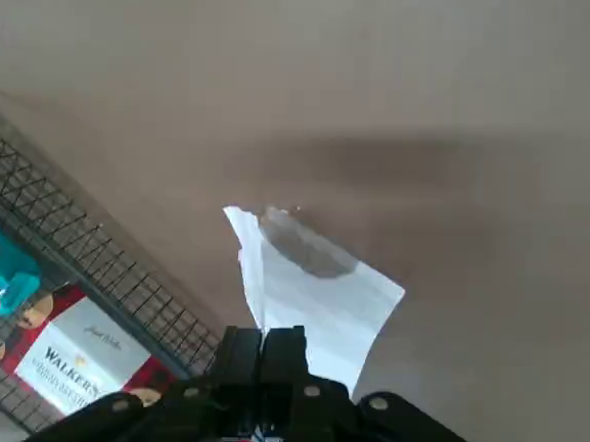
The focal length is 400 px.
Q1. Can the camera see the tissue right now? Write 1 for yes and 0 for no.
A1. 1

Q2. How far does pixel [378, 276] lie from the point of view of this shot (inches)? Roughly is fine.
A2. 11 in.

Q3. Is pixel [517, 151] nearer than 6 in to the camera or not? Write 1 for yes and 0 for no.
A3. 0

